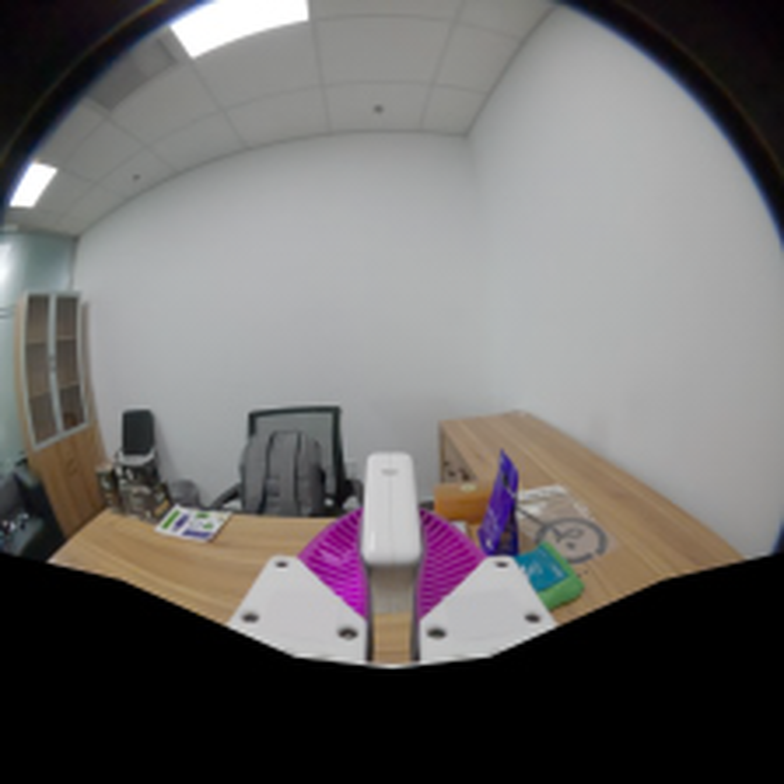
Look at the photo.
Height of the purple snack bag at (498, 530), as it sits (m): 0.179
